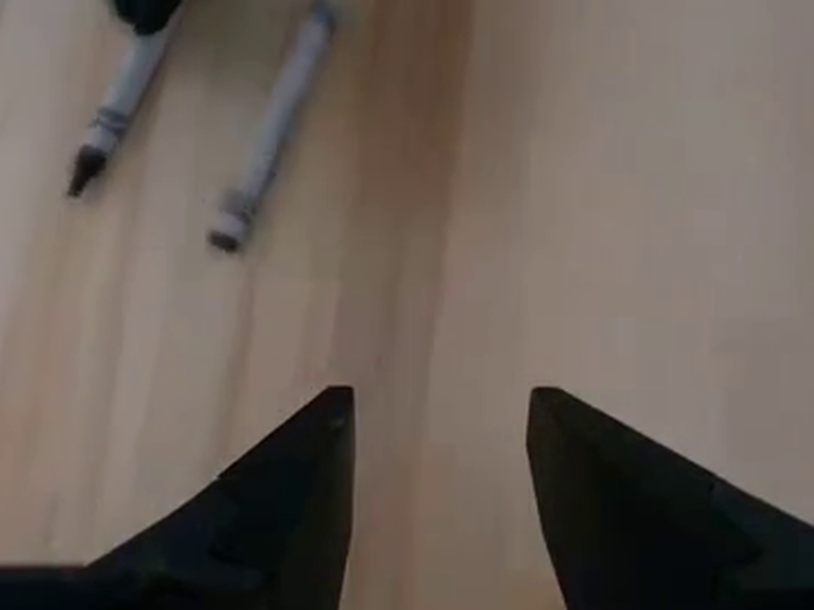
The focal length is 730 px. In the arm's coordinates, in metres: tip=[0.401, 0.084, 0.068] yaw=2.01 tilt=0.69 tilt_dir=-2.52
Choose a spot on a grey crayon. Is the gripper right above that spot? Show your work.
Grey crayon: pixel (241, 201)
Going straight down, the gripper lands at: (475, 470)
Error right in the image ≈ -0.059 m
Error up in the image ≈ 0.071 m
Image right, in the arm's axes = (cos(yaw), sin(yaw)) = (cos(2.01), sin(2.01)) = (-0.425, 0.905)
Image up, in the arm's axes = (-sin(yaw), cos(yaw)) = (-0.905, -0.425)
Move = error right × image right + error up × image up = -0.059 × (-0.425, 0.905) + 0.071 × (-0.905, -0.425) = (-0.039, -0.084) m
Target = tip + move = (0.401, 0.084) + (-0.039, -0.084) = (0.362, 0.000) m
Distance to move = √((-0.039)² + (-0.084)²) = 0.093 m
Lined up (within 0.02 m)? 0.093 ≥ 0.02, so no
